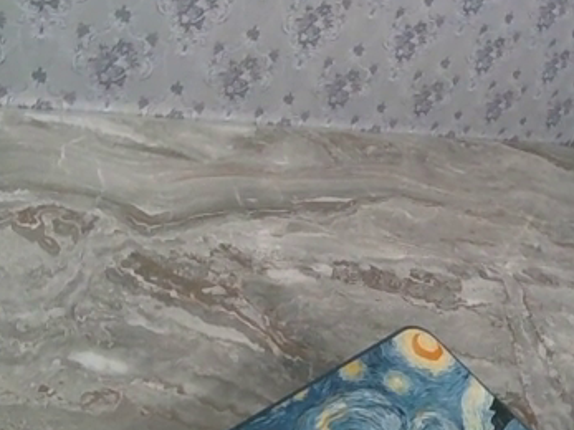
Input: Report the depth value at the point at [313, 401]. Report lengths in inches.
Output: approx. 12.5 in
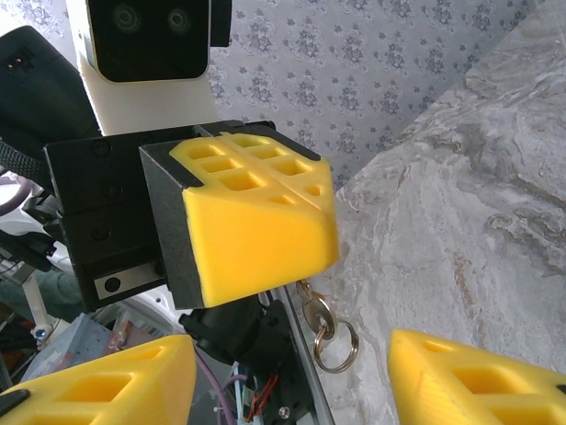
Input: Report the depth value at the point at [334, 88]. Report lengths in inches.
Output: approx. 26.3 in
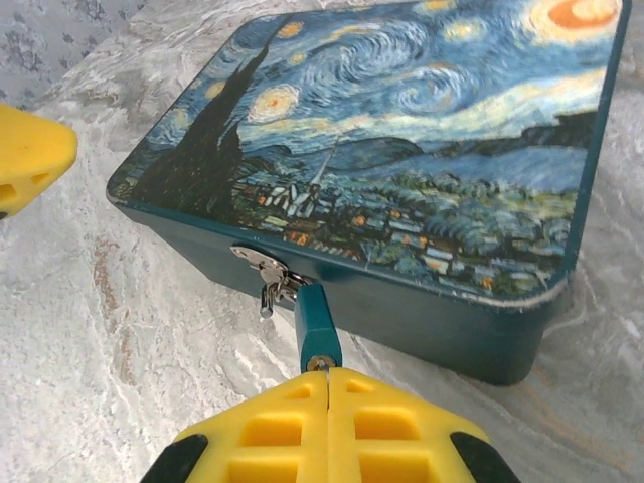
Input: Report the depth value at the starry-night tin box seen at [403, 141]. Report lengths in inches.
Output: approx. 5.0 in
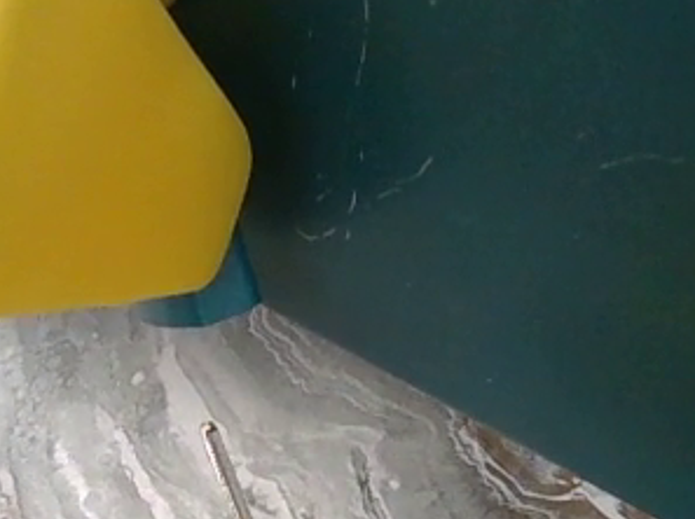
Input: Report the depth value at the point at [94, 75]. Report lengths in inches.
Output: approx. 2.7 in
